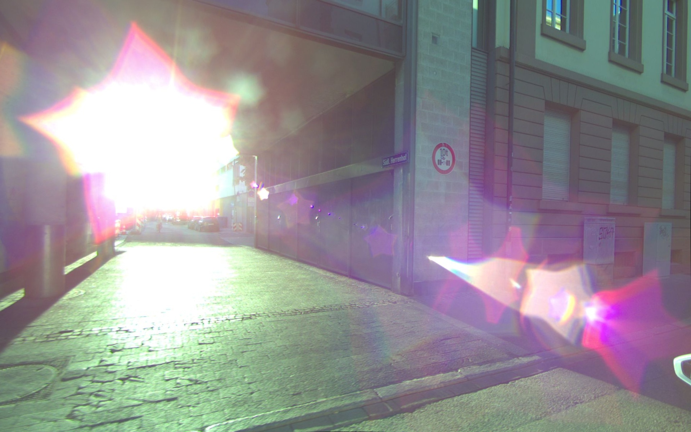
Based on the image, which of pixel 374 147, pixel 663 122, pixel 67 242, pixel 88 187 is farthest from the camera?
pixel 88 187

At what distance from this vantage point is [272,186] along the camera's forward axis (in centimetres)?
1414

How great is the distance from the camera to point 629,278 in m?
9.19

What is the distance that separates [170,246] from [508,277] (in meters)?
13.3

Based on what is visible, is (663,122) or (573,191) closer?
(573,191)

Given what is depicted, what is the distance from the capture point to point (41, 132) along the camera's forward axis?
5.57 metres

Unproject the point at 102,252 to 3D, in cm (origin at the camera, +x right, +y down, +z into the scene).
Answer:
(-801, 107, 1155)

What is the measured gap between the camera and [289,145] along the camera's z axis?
12670 millimetres

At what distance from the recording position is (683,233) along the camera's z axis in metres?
11.3

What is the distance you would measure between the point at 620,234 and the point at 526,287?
4214mm

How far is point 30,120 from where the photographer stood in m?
5.52

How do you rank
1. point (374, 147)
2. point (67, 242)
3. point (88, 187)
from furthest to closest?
point (88, 187)
point (67, 242)
point (374, 147)

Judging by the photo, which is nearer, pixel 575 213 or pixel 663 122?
pixel 575 213

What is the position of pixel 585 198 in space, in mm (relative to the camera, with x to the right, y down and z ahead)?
(5886, -470, 8785)

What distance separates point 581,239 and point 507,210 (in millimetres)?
2589

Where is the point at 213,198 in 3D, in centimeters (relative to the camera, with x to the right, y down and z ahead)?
(-1759, -257, 4621)

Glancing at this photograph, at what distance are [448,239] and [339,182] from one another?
3.27 meters

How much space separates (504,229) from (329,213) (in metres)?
4.22

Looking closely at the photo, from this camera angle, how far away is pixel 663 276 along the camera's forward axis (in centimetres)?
979

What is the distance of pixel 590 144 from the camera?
29.0ft

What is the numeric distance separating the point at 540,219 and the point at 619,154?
413 centimetres

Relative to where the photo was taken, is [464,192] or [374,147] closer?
[464,192]

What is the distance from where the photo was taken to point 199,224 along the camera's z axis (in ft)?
109
